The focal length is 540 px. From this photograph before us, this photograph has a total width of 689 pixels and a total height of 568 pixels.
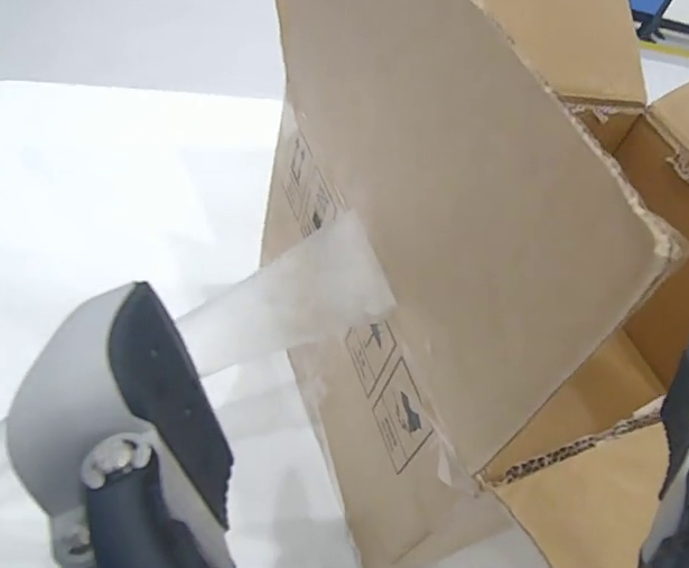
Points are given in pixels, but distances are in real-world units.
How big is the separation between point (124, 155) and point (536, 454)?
0.40 m

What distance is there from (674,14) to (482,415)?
3.47 meters

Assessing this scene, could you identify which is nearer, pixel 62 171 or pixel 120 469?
pixel 120 469

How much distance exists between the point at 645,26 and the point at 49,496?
346.8 cm

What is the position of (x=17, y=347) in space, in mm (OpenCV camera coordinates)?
(-194, 38, 344)

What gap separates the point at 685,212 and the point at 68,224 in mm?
468

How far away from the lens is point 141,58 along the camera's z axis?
1617 mm

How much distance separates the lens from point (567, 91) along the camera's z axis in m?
0.38

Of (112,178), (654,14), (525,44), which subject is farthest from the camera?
(654,14)

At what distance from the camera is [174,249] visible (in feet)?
1.37

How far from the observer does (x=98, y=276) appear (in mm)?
389

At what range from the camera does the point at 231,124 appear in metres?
0.52

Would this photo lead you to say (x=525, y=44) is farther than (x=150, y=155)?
No

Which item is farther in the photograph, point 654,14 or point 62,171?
point 654,14

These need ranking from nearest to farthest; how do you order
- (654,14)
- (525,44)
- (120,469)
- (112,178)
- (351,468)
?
(120,469) → (351,468) → (525,44) → (112,178) → (654,14)

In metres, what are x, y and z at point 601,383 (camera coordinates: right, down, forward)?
(0.208, 0.082, 0.410)

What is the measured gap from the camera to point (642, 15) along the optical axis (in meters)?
2.68

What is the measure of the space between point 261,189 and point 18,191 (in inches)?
6.90

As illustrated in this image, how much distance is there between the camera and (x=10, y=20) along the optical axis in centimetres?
157.5

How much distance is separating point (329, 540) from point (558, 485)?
7.22 inches

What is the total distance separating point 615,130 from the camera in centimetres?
41.8

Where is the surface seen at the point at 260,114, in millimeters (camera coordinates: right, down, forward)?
(-80, -165, 541)

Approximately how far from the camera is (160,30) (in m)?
1.73
